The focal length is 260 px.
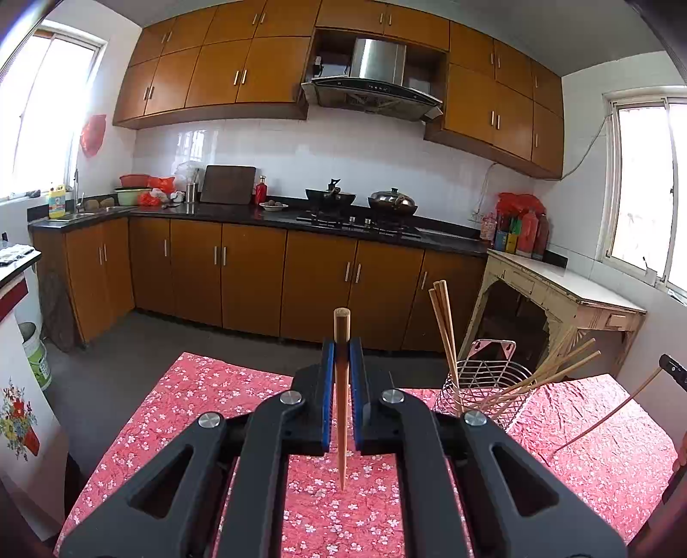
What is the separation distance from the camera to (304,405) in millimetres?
72

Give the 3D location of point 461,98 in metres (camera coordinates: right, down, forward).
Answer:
(0.756, -1.150, 1.269)

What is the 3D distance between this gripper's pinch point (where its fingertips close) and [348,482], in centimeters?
25.2

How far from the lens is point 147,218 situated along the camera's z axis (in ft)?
4.22

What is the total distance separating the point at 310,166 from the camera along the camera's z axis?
175.5 cm

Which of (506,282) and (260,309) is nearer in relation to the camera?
(506,282)

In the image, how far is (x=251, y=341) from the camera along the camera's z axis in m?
1.53

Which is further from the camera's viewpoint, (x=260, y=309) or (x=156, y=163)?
(x=156, y=163)

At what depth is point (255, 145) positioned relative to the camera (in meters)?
1.70

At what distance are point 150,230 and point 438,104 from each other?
1904mm

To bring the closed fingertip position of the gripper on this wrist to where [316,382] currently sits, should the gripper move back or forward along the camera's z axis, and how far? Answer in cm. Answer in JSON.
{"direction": "back", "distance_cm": 4.7}

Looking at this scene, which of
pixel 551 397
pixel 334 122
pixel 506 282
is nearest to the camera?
pixel 551 397

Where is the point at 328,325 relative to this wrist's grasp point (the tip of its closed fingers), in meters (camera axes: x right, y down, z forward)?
(-0.082, 0.236, 1.396)

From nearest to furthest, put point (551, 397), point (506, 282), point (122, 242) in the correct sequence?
1. point (551, 397)
2. point (506, 282)
3. point (122, 242)

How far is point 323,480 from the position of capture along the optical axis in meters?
0.26

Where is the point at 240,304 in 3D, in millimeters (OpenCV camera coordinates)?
(-601, 150, 1472)

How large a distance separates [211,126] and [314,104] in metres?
0.83

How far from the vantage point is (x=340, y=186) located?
1.80 metres

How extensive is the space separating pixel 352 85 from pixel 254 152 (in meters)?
0.88

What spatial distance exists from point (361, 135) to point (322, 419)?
194.7 cm

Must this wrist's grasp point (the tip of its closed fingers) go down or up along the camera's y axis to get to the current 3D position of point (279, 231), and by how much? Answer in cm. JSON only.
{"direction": "up", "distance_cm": 28.3}

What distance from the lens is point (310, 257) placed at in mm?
1392

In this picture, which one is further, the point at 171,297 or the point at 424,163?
the point at 424,163

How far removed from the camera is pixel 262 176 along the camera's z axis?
1.77 metres

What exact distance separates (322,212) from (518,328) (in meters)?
1.32

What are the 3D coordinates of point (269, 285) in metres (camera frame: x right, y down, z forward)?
(-0.410, 0.037, 1.439)

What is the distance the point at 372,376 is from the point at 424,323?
154.9 cm
